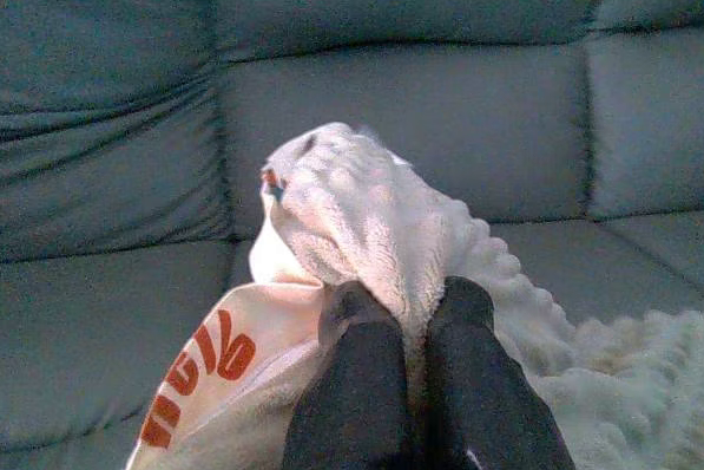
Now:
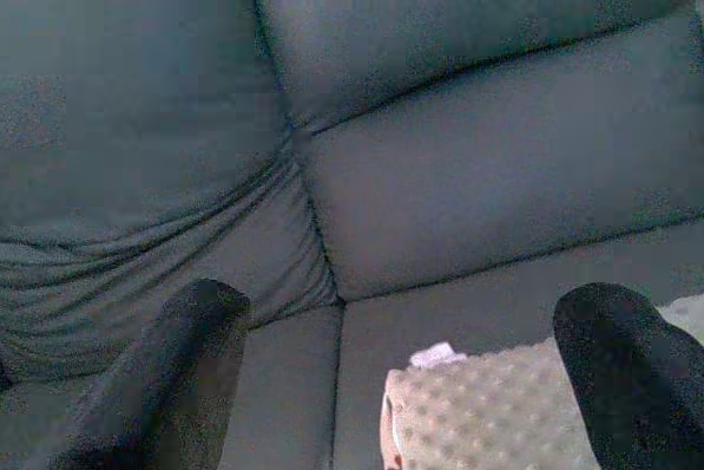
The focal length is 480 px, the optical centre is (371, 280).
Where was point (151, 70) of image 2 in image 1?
out of view
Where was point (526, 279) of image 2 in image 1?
hidden
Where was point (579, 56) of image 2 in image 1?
[491, 57]
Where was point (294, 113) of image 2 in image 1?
[216, 35]
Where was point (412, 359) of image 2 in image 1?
hidden
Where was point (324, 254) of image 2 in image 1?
[225, 187]
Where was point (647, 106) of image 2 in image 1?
[537, 117]
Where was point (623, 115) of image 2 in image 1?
[517, 118]
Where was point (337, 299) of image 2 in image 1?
[232, 236]
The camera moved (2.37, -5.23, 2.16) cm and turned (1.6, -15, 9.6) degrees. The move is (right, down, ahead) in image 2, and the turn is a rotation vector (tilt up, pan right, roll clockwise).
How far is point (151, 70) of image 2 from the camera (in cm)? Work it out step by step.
Match in image 1: out of view, so can't triangulate
Estimated depth: about 56.4 cm
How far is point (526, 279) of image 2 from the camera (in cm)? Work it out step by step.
Match in image 1: hidden, so can't triangulate
Estimated depth: about 58.4 cm
